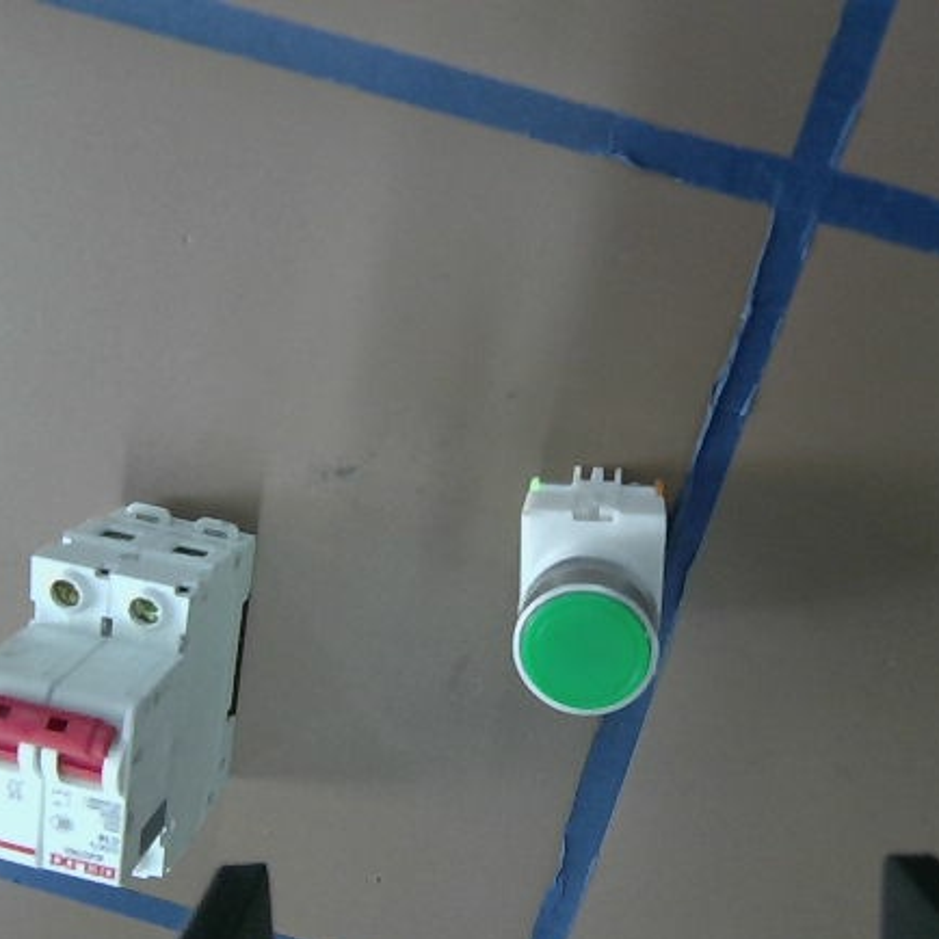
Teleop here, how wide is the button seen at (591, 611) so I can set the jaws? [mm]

roughly 26 mm

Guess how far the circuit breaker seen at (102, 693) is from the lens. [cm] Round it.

roughly 20 cm

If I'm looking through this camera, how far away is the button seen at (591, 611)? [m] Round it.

roughly 0.18 m

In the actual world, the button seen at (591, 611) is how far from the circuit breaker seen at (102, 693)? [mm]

roughly 99 mm

